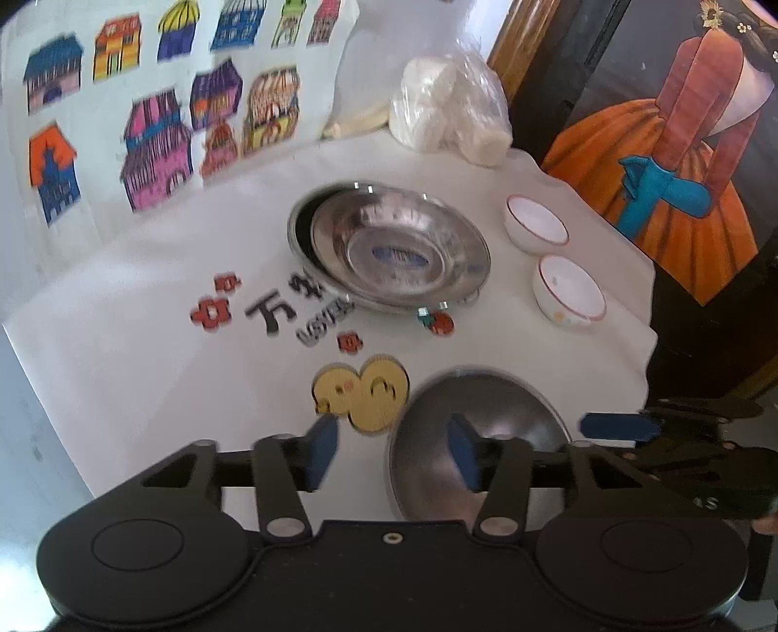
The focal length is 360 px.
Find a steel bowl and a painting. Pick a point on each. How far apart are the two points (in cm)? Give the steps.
Steel bowl: at (401, 249), depth ≈ 32.8 cm
Painting: at (158, 163), depth ≈ 25.0 cm
Offset in the image plane ≈ 23.1 cm
Depth offset = 32.8 - 25.0 = 7.8 cm
Total distance = √(offset in the image plane² + depth offset²) = √(23.1² + 7.8²) = 24.4 cm
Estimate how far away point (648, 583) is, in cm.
3.7
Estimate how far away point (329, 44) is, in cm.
31.2
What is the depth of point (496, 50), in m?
0.50
